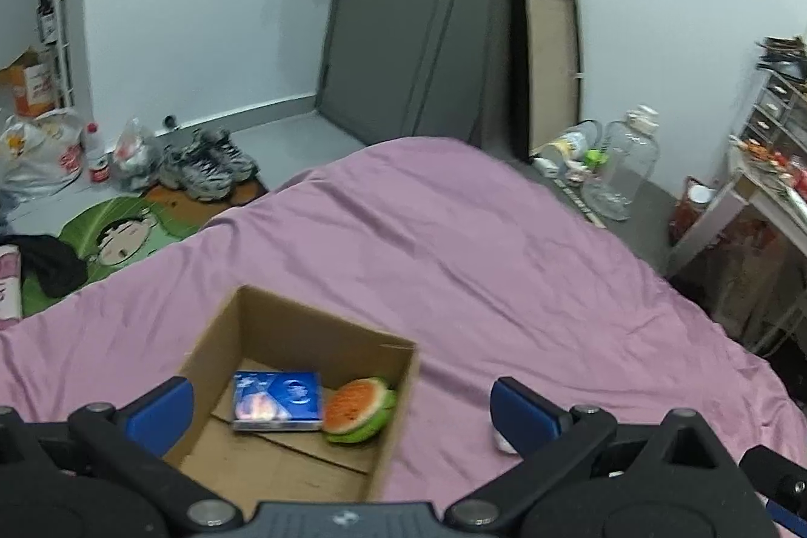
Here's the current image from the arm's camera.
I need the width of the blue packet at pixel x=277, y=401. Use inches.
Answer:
around 2.9 in
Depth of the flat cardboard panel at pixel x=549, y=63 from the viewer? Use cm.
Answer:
around 85.1 cm
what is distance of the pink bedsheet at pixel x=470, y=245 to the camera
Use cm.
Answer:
around 56.5 cm
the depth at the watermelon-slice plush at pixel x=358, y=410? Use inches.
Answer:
around 13.3 in
